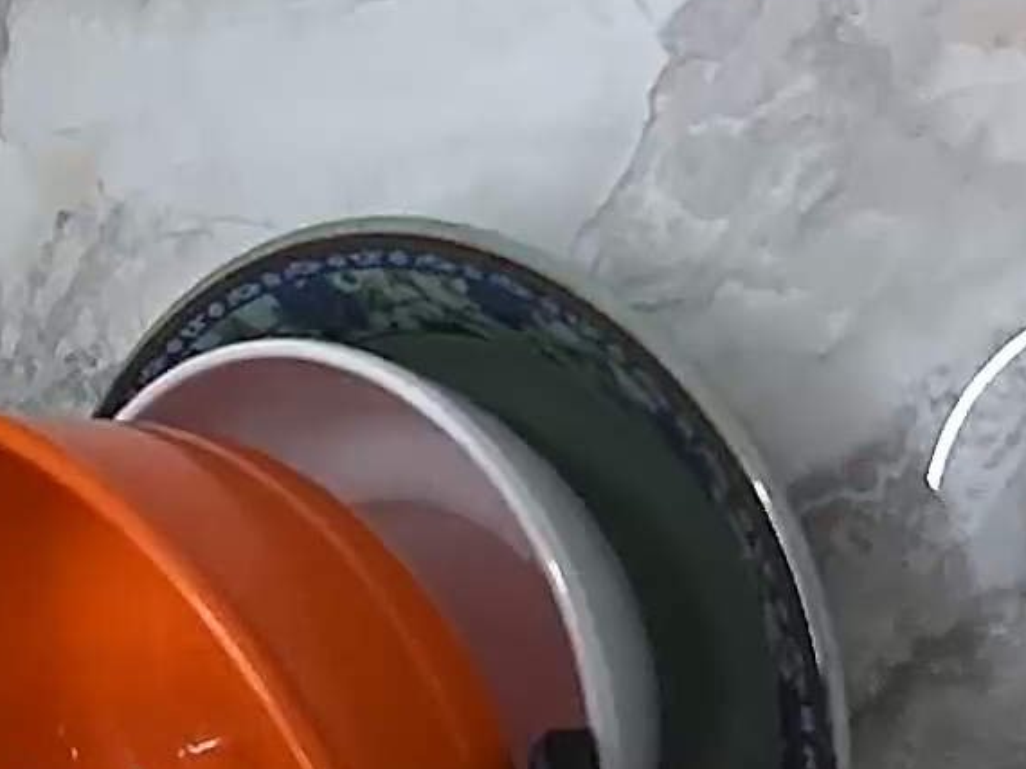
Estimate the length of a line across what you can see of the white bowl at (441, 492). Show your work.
Physical size ≈ 7.9 cm
Edge pixels: (227, 346), (658, 722)
Size in the image = sqrt((658 - 227)^2 + (722 - 346)^2) = 572 px
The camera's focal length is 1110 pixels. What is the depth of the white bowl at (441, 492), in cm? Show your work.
Distance from the camera = focal length * physical size / size in the image = 1110 * 7.9 / 572 = 15.3 cm
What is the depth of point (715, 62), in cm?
17.8
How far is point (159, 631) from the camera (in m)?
0.165
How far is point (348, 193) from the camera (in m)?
0.224
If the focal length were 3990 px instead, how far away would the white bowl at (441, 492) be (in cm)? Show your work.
Distance from the camera = focal length * physical size / size in the image = 3990 * 7.9 / 572 = 55.1 cm
